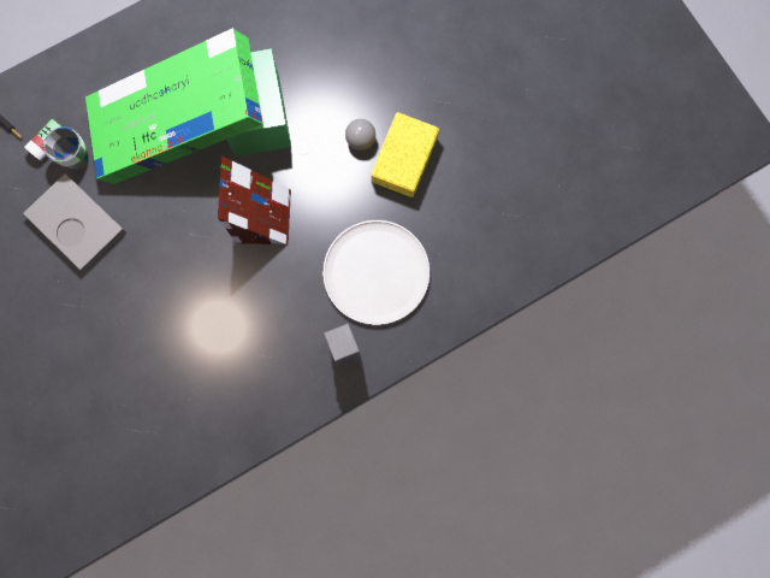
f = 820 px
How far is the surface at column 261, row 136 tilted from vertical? 0°
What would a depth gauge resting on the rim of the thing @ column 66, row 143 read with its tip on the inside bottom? 4 cm
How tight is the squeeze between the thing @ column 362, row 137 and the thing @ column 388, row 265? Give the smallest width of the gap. 9 cm
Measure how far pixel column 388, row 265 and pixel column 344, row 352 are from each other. 16 cm
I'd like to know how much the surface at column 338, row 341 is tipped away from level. 0°
